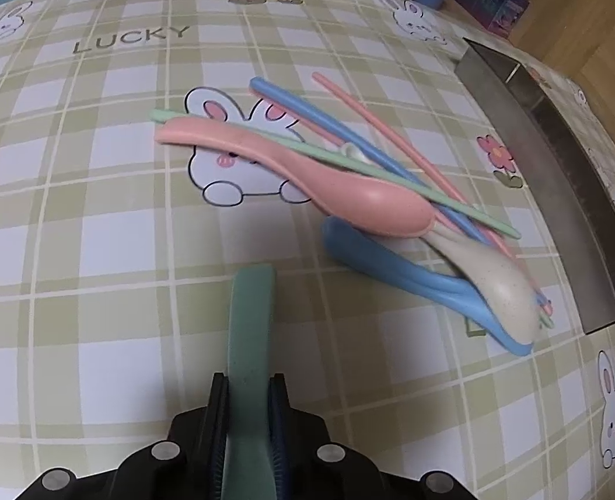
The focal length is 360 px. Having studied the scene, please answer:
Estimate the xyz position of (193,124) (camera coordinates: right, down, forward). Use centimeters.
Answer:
(-5.5, -6.5, 16.8)

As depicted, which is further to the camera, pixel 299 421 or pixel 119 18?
pixel 119 18

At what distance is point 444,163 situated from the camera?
0.759 feet

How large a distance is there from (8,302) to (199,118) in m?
0.129

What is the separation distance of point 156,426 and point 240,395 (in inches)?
1.49

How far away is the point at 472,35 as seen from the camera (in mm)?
415

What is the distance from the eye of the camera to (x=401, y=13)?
1.164ft

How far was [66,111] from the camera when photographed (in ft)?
0.565

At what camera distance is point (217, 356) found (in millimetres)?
135

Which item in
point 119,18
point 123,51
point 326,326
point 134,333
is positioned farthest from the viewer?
point 119,18

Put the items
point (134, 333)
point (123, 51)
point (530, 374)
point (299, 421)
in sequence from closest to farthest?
point (299, 421)
point (134, 333)
point (530, 374)
point (123, 51)

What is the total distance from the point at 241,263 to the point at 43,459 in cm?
12.2

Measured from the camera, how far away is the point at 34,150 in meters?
0.155

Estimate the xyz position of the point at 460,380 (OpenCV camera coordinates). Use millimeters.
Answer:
(79, 62, 161)

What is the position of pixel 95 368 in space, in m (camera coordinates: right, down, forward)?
(-0.083, 0.046, 0.118)

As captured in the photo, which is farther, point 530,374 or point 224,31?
point 224,31

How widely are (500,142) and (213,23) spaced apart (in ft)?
0.855

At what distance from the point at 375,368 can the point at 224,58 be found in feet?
0.720

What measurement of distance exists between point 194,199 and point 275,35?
0.591ft

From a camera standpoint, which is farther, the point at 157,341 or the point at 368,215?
the point at 368,215

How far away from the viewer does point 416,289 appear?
171mm

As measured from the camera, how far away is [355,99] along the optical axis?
236 millimetres

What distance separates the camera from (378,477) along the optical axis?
0.221 ft
